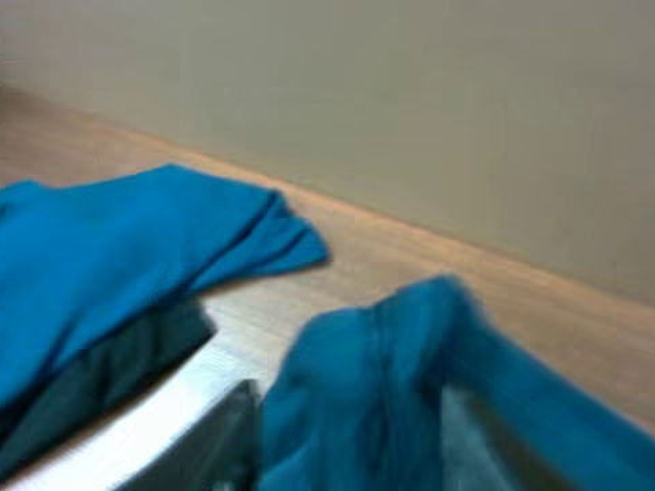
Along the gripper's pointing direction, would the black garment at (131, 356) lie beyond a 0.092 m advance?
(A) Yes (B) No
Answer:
(A) Yes
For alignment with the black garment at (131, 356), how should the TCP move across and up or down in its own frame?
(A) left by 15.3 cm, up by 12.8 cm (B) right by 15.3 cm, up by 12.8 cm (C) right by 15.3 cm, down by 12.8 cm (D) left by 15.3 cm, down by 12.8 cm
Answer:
(D) left by 15.3 cm, down by 12.8 cm
